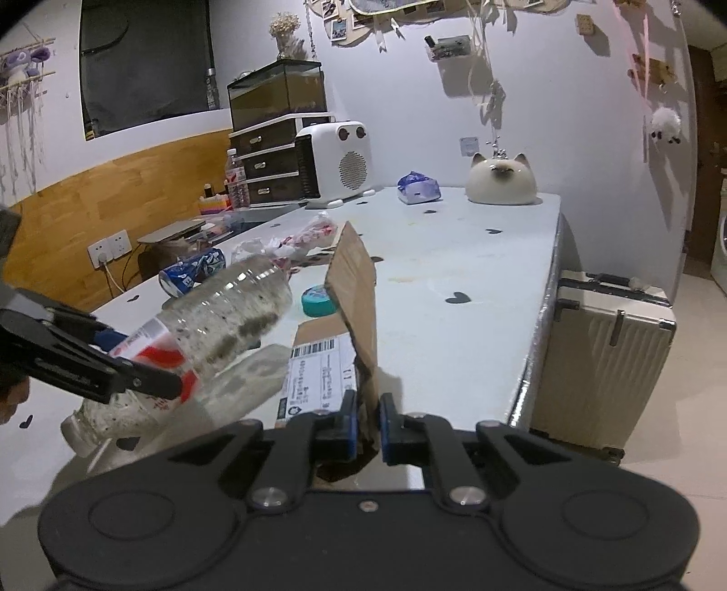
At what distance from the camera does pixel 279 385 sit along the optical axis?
268 millimetres

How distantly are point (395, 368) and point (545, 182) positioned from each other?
80.5cm

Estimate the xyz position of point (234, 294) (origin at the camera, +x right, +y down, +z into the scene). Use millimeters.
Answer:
(-104, -16, 242)

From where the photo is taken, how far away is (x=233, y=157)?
1003mm

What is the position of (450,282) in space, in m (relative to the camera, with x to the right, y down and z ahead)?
(0.094, -0.040, 0.392)

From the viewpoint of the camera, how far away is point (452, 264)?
43.9 centimetres

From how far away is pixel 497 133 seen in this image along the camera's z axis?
0.796m

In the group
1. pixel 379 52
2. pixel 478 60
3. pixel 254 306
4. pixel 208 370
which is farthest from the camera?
pixel 379 52

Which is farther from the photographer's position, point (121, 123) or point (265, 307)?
point (121, 123)

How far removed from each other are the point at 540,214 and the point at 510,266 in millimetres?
310

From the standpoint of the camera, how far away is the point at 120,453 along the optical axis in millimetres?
203

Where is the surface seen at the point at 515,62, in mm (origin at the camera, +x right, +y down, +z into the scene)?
(384, -677, 655)

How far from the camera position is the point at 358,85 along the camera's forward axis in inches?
36.25

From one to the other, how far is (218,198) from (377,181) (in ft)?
1.978

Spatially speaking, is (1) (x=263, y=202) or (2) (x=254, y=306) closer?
(2) (x=254, y=306)

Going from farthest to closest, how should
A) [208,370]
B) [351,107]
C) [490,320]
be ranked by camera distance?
[351,107] > [490,320] > [208,370]

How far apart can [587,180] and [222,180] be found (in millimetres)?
1357

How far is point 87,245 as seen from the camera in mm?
844

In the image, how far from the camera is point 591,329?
27.22 inches

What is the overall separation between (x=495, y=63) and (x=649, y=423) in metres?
1.304

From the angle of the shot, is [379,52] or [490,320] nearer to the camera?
[490,320]

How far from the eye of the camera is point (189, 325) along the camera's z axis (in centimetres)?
21.5

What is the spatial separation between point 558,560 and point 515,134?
38.57 inches
